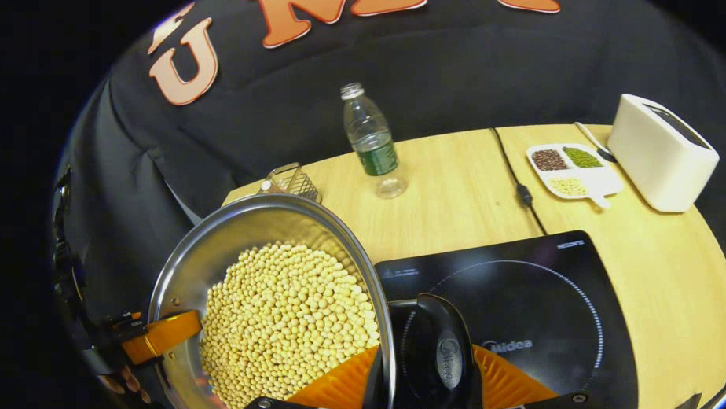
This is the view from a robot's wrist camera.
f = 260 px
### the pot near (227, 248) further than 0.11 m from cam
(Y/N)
Y

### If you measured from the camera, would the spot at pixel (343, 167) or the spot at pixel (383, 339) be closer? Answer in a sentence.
It's the spot at pixel (383, 339).

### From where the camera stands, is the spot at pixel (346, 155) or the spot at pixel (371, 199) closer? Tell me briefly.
Should be the spot at pixel (371, 199).

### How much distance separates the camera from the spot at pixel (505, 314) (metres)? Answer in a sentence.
The camera is 0.190 m from the spot at pixel (505, 314).

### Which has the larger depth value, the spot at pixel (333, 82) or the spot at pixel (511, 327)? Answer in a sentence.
The spot at pixel (333, 82) is more distant.

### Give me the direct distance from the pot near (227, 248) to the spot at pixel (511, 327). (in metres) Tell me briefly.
About 0.303 m apart.

